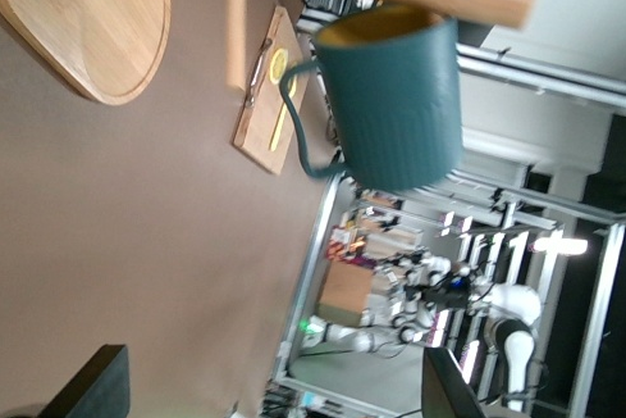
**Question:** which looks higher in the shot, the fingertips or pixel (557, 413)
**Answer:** The fingertips.

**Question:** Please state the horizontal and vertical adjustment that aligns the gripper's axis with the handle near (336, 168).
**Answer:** Right: 1.1 inches; up: 1.8 inches.

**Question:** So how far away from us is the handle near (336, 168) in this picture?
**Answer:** ~13.2 inches.

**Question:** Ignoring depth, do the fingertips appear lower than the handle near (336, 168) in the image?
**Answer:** Yes.

